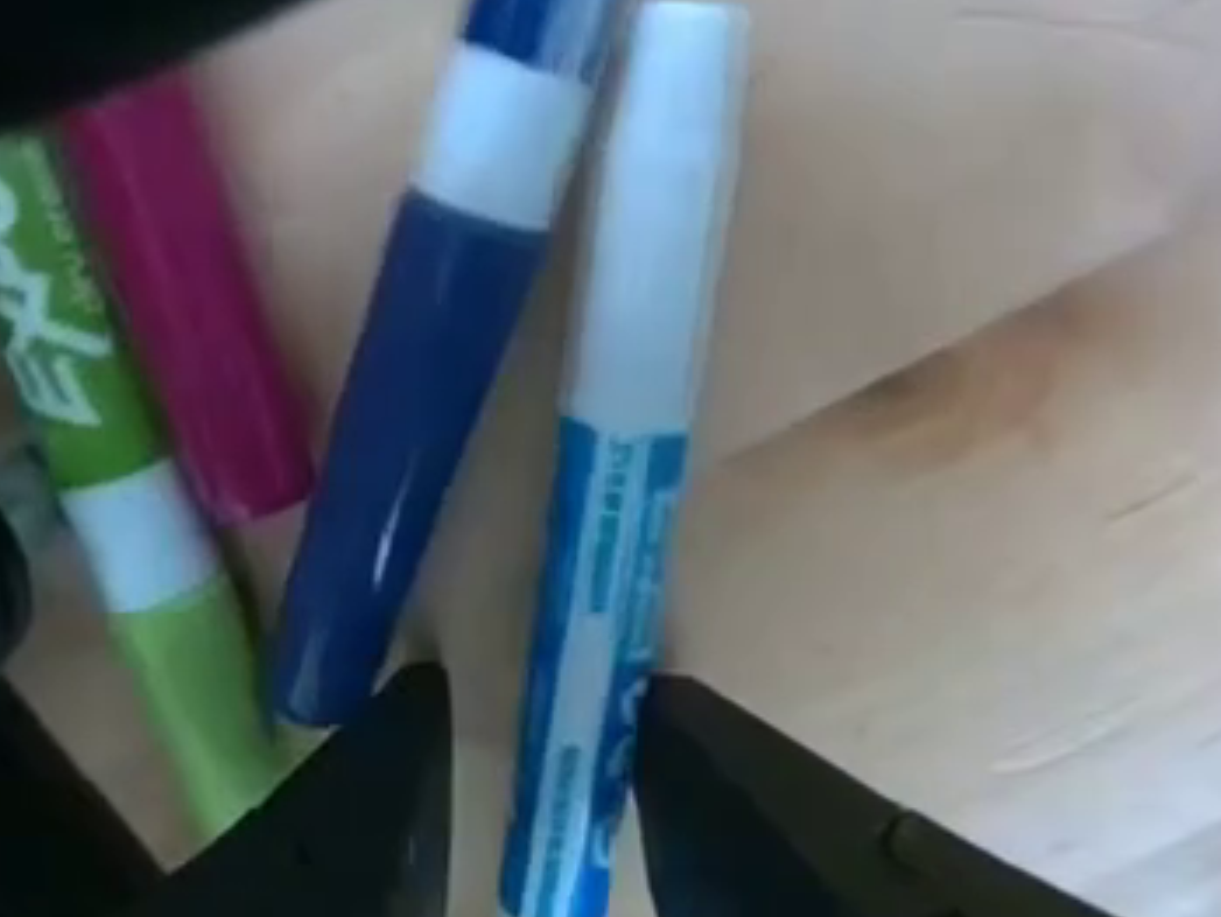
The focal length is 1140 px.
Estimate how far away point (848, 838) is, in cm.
7.1
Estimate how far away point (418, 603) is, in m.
0.103
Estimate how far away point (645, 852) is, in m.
0.103
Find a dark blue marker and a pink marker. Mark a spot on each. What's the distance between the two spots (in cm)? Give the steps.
Dark blue marker: pixel (414, 411), depth ≈ 8.9 cm
Pink marker: pixel (190, 299), depth ≈ 8.9 cm
Difference across the image ≈ 2.0 cm
Depth difference = 8.9 − 8.9 = 0.0 cm
Straight-line distance = √(difference across the image² + depth difference²) = √(2.0² + 0.0²) = 2.0 cm
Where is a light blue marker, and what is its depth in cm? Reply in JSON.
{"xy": [613, 484], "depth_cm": 9.2}
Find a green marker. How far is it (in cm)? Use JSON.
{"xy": [99, 411], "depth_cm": 9.2}
